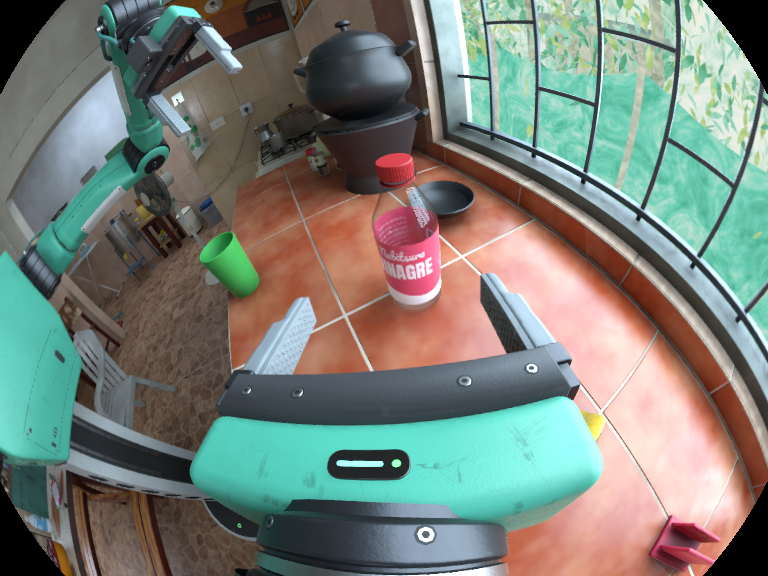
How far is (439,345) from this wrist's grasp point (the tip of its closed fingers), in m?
0.165

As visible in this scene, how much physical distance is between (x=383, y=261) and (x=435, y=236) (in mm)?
65

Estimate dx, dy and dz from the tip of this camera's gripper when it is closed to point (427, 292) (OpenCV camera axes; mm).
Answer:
(46, -2, 144)

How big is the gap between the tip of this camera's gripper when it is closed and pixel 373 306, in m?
0.199

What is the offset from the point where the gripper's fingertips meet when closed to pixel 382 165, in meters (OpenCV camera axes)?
(-0.008, -0.114, 0.044)

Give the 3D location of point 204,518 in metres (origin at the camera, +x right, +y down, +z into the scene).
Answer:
(-0.986, 1.266, 0.761)

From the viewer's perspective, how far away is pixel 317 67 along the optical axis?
1.135ft

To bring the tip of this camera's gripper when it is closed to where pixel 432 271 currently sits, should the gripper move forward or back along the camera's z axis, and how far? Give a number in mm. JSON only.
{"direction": "forward", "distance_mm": 123}

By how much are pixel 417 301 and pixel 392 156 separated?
17.3 cm

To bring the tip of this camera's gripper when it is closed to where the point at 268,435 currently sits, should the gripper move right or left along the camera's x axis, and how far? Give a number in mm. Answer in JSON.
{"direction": "left", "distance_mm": 38}

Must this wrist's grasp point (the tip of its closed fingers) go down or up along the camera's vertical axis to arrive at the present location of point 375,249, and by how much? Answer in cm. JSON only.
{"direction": "up", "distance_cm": 7.3}

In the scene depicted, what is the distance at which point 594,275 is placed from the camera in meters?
0.314

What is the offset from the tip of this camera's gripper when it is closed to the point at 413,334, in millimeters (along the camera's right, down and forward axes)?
(31, 51, 157)

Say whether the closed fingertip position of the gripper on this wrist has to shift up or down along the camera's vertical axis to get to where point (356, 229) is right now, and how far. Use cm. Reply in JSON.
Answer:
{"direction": "up", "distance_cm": 11.9}

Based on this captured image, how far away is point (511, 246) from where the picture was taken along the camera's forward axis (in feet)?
1.262

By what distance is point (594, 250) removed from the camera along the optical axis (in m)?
0.317

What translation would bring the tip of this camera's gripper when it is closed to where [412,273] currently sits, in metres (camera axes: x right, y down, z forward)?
(0.024, -0.023, 0.113)

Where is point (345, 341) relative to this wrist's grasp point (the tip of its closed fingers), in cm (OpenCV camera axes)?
(-5.7, 6.3, 16.9)

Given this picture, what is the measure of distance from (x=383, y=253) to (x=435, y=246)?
56 mm

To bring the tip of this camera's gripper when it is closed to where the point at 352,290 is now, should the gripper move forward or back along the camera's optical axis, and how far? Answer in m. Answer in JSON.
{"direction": "forward", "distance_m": 0.224}
